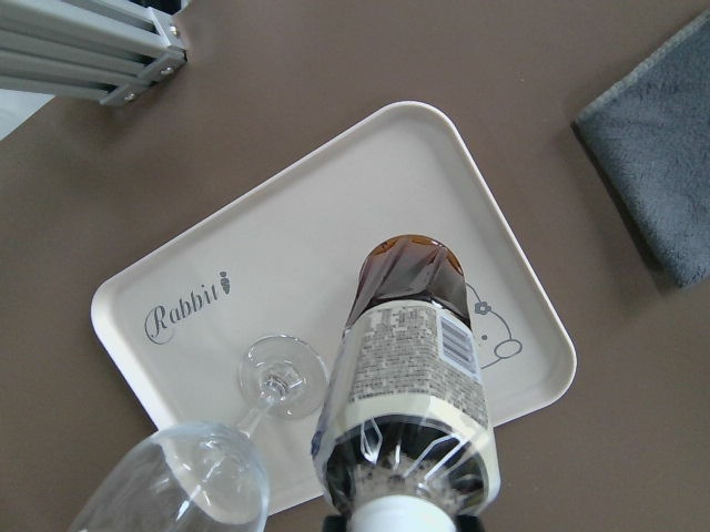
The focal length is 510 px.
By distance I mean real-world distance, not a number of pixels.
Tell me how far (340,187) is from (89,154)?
19.1cm

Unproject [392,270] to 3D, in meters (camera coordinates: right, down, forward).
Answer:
(0.016, 0.003, 0.235)

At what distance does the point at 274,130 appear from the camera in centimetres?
34.7

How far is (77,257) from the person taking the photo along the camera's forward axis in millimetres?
399

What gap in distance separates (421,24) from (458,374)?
0.232 meters

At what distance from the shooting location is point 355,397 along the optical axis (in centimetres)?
16.8

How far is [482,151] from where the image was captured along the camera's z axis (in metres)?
0.325

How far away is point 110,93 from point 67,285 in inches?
6.34

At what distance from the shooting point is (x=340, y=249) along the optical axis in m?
0.355

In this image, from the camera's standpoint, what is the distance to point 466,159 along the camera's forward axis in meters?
0.322

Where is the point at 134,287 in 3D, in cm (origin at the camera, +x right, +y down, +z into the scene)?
(-17.0, 1.8, 39.3)

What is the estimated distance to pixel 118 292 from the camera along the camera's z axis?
0.394 m

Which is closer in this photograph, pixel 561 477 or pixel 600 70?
pixel 600 70

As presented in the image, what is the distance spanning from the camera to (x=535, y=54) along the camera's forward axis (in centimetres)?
30.7

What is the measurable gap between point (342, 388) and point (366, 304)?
4.8 centimetres

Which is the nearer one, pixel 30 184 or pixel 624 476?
pixel 624 476

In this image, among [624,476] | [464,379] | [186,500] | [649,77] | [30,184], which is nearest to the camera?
[464,379]

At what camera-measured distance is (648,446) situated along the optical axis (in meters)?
0.347

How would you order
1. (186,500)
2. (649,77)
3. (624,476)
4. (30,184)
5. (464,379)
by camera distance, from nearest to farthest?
(464,379) < (186,500) < (649,77) < (624,476) < (30,184)

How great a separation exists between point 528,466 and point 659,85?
0.859 ft

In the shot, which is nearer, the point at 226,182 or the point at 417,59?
the point at 417,59

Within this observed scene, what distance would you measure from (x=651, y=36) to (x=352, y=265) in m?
0.226

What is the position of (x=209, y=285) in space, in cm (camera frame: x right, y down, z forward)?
(-10.9, 1.6, 38.1)
